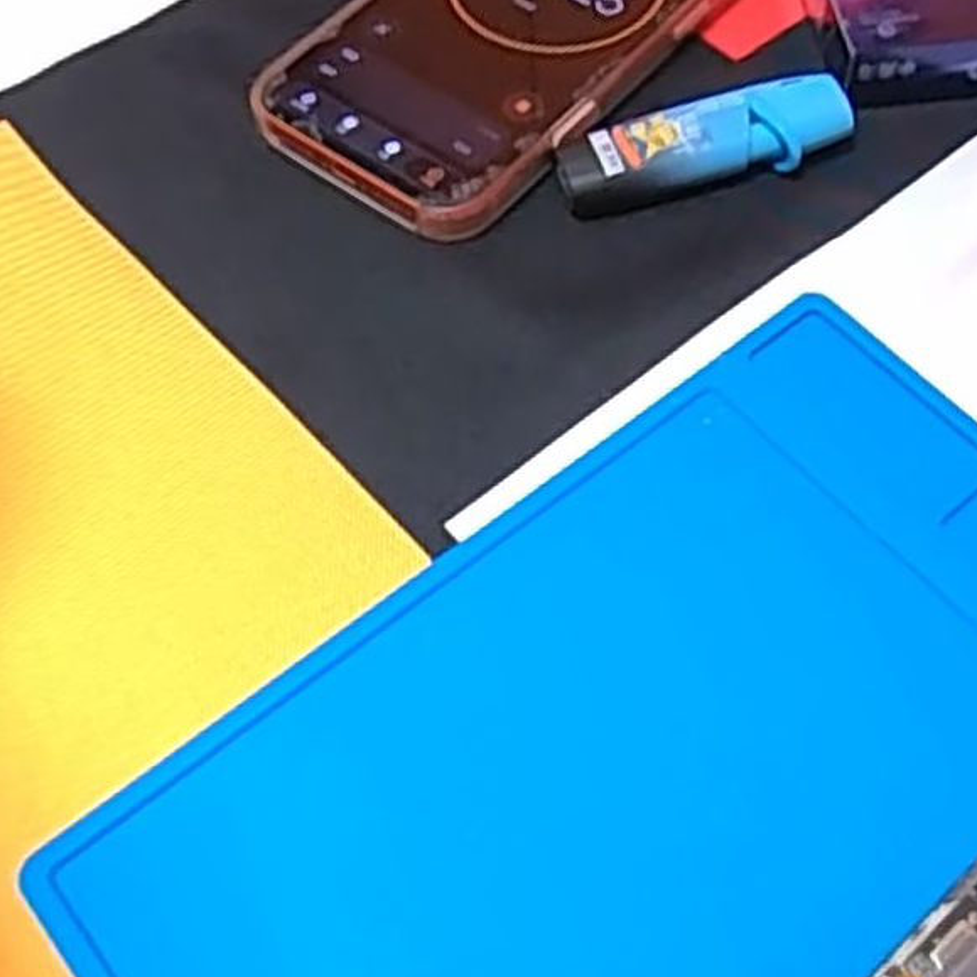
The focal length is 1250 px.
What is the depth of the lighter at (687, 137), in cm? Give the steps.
Opposite edges: (555, 173), (853, 109)
Real size ≈ 8.5 cm
Size in pixels = √((853 − 555)² + (173 − 109)²) = 305 px
Distance = focal length × real size / size in pixels = 1250 × 8.5 / 305 = 34.8 cm
